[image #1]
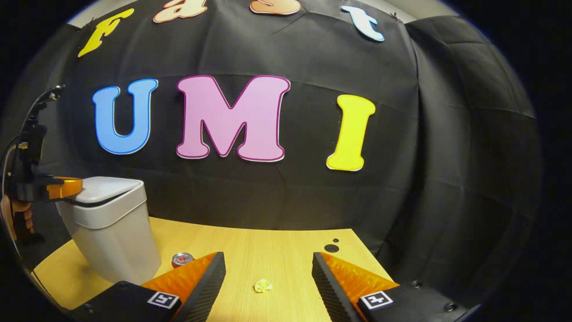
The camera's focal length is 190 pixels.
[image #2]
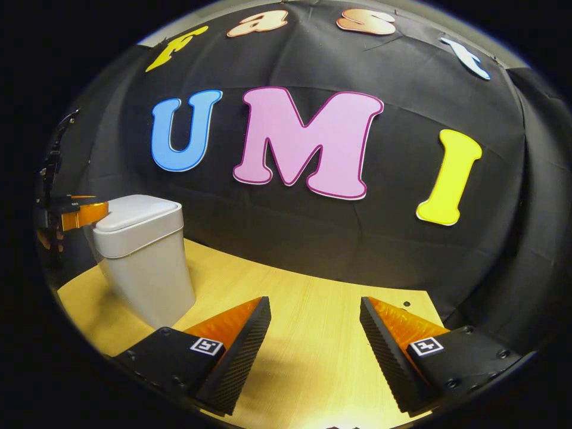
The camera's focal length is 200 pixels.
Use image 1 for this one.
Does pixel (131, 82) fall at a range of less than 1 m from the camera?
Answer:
Yes.
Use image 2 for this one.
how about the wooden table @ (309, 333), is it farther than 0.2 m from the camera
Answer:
Yes.
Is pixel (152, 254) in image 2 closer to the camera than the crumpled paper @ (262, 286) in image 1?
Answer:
Yes.
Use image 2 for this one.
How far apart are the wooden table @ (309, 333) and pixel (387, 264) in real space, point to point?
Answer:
0.349 m.
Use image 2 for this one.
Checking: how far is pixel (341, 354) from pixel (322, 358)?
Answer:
0.046 m.
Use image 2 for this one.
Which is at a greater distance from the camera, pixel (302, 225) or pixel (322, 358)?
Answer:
Pixel (302, 225).
